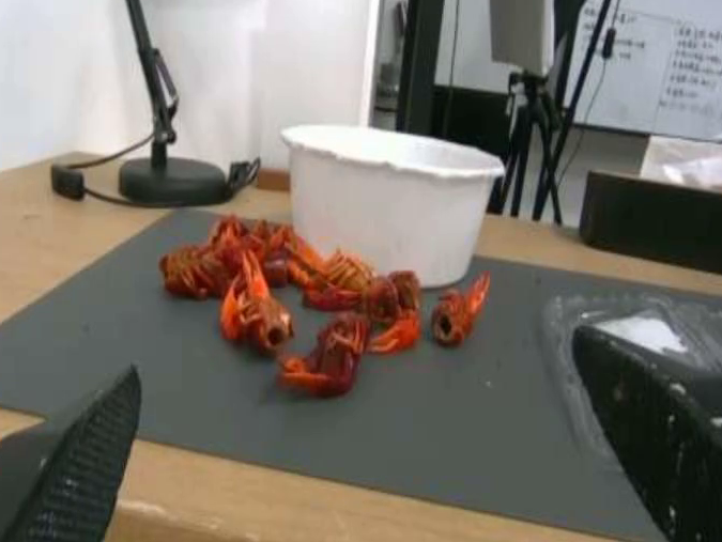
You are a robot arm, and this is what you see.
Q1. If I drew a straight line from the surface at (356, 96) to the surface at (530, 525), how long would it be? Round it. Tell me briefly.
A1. ~0.59 meters

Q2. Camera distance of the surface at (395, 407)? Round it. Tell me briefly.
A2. Roughly 0.32 meters.

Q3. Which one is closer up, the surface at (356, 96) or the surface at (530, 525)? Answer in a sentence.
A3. The surface at (530, 525) is closer.

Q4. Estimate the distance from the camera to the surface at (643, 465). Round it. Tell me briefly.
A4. Around 0.10 meters.

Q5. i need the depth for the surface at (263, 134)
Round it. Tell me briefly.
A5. Depth: 0.79 meters.

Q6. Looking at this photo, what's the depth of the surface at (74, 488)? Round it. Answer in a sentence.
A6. I'd say 0.08 meters.

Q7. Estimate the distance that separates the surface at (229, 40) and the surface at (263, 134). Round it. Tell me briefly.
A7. roughly 0.12 meters

